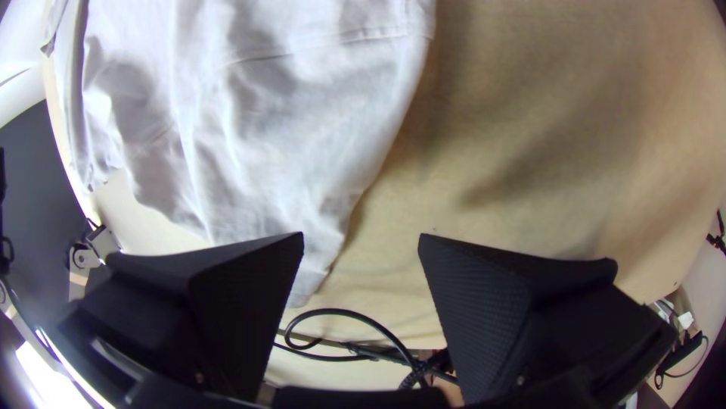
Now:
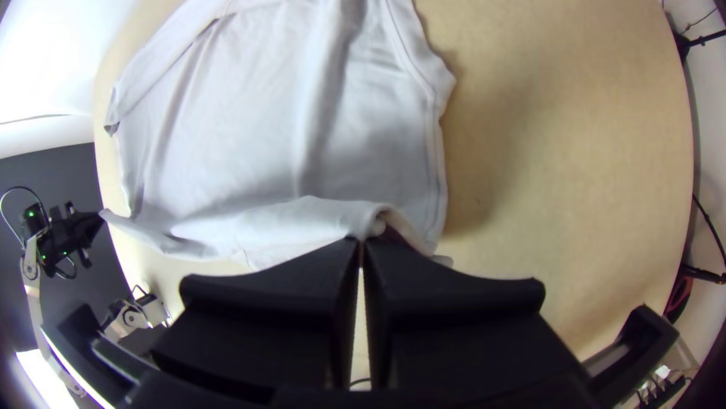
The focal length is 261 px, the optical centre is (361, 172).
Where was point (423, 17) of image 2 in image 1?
out of view
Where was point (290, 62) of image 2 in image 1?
out of view
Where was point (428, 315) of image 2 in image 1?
on the gripper
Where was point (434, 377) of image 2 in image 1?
on the gripper
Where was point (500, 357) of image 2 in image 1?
on the gripper
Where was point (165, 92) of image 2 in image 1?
out of view
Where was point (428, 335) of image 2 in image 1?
on the gripper
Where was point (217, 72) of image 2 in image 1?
out of view
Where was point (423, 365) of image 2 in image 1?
on the gripper
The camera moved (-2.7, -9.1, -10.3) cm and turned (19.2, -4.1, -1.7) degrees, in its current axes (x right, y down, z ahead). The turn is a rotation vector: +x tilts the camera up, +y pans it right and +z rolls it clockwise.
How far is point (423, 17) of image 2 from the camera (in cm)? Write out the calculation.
Match in image 1: out of view, so can't triangulate
Depth by eye ≈ 17.4 cm
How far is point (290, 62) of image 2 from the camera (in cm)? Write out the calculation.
Match in image 1: out of view, so can't triangulate
Depth by eye ≈ 21.4 cm
